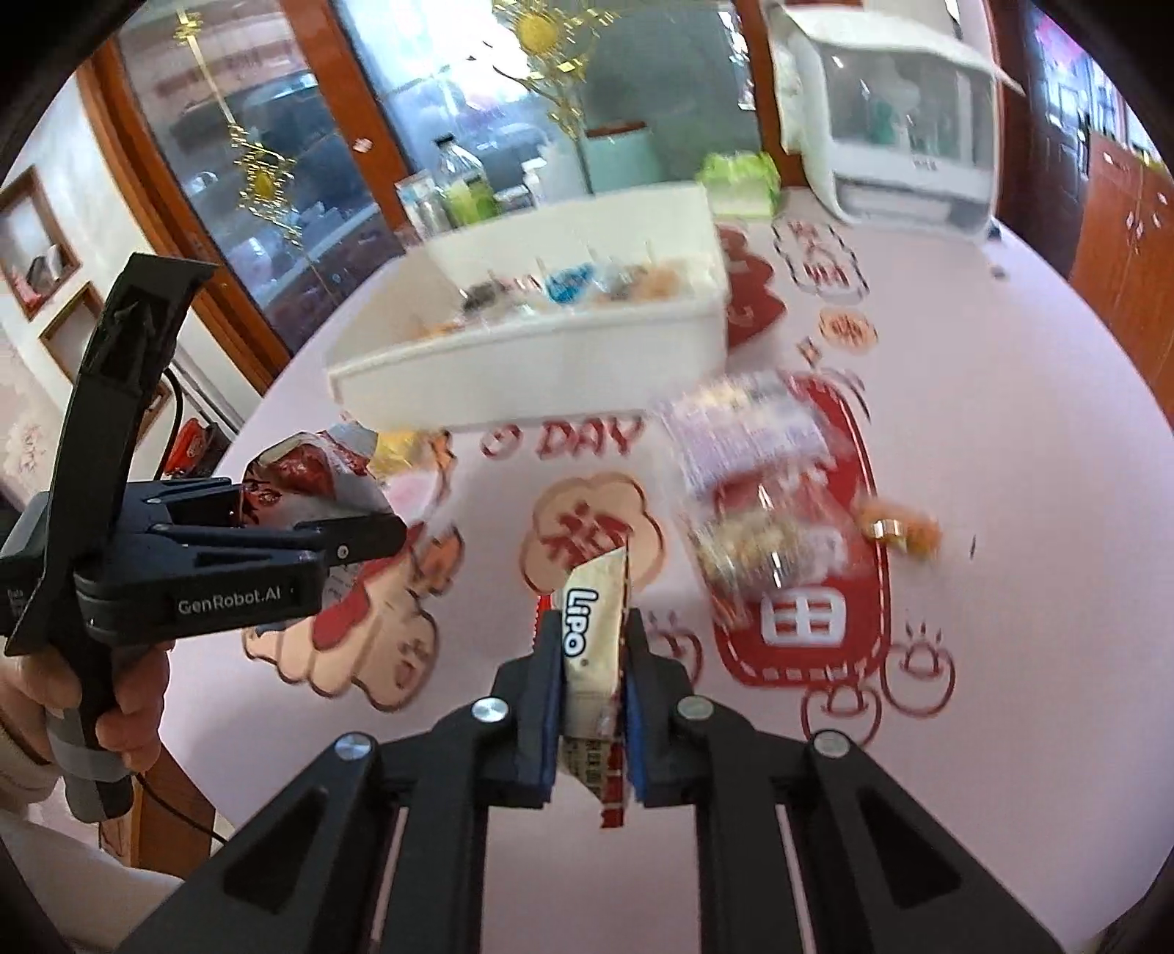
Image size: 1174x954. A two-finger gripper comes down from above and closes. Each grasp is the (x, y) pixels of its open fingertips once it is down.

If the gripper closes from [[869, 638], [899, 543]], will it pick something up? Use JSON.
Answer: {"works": false, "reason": "finger_hits_object"}

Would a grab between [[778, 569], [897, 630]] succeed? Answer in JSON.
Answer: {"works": false, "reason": "misses"}

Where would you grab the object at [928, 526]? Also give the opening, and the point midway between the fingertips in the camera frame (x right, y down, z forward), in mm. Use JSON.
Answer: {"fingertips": [[836, 509], [944, 564]], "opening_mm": 69, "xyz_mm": [157, 16, 194]}

